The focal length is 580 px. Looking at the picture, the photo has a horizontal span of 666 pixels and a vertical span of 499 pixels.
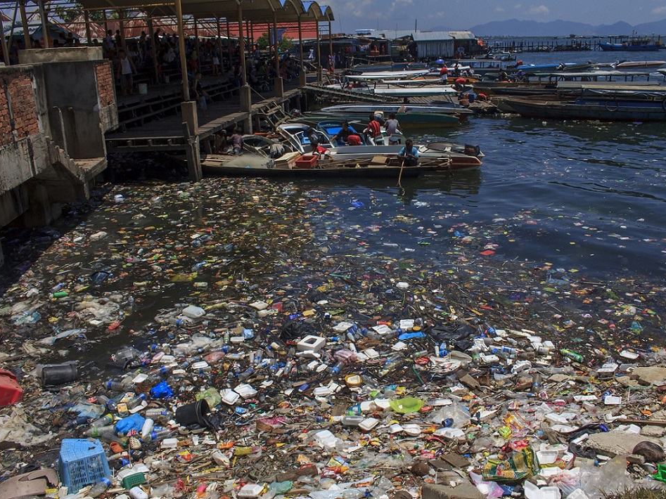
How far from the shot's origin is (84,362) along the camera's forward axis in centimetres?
726

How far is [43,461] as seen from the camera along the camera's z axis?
539cm

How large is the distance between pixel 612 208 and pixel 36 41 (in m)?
19.8

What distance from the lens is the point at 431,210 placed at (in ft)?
47.4

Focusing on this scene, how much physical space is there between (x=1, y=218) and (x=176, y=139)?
672 cm

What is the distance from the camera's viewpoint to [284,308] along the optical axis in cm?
859

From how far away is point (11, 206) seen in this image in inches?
441

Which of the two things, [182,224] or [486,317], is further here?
[182,224]

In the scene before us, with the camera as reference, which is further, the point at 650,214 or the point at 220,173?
the point at 220,173

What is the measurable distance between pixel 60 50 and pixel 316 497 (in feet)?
35.0

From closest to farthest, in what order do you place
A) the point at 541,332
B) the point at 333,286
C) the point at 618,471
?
the point at 618,471 → the point at 541,332 → the point at 333,286

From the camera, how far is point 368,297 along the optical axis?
8926 millimetres

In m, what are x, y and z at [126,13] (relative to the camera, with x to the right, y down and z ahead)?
(-10.09, -11.56, 28.82)

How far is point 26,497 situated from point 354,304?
16.2ft

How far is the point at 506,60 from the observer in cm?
6762

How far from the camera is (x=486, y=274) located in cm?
997

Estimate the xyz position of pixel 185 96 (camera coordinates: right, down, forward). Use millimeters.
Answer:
(-4223, -4378, 16788)

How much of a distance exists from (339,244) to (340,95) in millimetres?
20687

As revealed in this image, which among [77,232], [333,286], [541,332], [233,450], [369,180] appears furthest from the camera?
[369,180]

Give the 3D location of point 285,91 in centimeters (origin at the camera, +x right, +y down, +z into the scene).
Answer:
(-241, -799, 2943)

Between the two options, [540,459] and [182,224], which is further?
[182,224]

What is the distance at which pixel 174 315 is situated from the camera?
840cm

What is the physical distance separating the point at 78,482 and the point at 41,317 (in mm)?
4114
